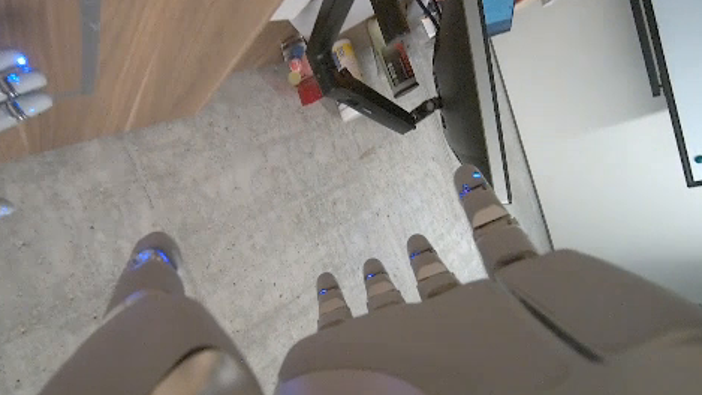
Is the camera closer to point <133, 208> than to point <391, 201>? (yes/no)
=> yes
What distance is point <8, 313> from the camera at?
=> 0.54 m
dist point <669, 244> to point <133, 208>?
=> 2.28 m
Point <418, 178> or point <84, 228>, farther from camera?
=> point <418, 178>
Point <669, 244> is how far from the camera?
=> 1.76 m
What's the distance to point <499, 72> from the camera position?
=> 2.00 m
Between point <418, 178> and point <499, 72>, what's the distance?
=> 1.03 m
